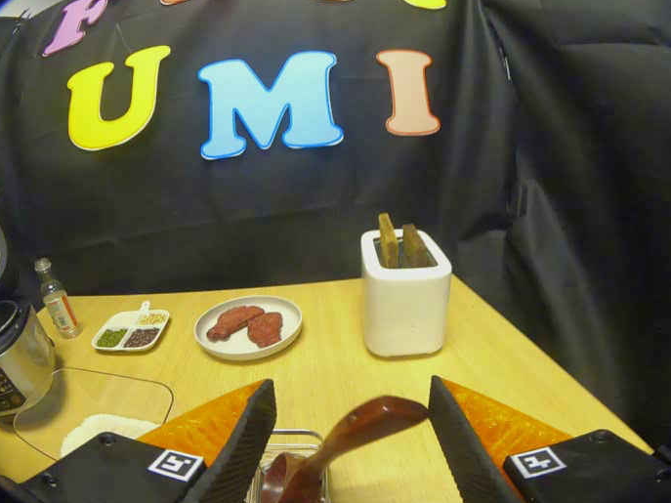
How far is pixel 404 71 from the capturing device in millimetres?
769

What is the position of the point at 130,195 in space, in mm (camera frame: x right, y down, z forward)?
(-596, -182, 742)

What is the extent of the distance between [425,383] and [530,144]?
2.954 feet

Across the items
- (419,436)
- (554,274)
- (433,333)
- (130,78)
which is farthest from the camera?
(554,274)

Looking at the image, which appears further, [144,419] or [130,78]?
[130,78]

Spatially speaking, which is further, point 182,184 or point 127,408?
point 182,184

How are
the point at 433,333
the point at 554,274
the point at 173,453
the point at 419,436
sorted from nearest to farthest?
1. the point at 173,453
2. the point at 419,436
3. the point at 433,333
4. the point at 554,274

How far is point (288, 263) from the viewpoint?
35.88 inches

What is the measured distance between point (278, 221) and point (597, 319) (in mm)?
1014

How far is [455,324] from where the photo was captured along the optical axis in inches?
20.60

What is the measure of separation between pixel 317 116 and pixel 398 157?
0.27 meters

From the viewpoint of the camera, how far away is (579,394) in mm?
283

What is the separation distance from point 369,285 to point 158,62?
2.901ft

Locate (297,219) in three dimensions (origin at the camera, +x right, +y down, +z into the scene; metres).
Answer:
(-0.107, -0.102, 0.866)

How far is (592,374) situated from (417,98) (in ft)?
3.70

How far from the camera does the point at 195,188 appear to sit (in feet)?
2.59

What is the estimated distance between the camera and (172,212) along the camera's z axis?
796 millimetres

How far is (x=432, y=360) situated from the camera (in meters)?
0.44

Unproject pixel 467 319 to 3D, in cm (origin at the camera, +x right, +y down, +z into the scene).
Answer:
(24.6, 14.6, 53.2)

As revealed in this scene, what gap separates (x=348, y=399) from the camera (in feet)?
1.24

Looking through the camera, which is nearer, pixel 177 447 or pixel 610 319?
pixel 177 447

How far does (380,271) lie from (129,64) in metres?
0.95

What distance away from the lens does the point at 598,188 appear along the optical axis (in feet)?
1.97
